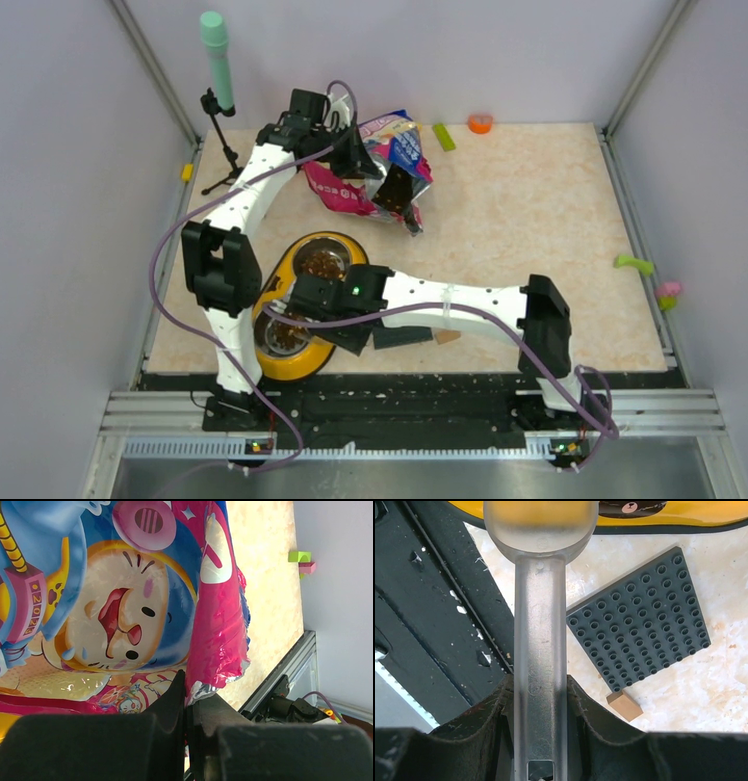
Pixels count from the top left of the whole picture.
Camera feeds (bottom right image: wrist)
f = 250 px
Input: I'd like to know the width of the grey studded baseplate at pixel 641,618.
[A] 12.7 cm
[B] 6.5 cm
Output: A
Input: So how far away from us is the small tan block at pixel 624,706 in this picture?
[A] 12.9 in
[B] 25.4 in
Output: A
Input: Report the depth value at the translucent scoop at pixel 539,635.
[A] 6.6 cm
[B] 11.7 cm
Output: B
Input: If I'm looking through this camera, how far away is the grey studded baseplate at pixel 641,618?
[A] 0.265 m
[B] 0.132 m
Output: A
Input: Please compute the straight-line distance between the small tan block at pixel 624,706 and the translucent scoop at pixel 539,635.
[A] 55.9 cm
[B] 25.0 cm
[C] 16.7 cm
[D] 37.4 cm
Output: B
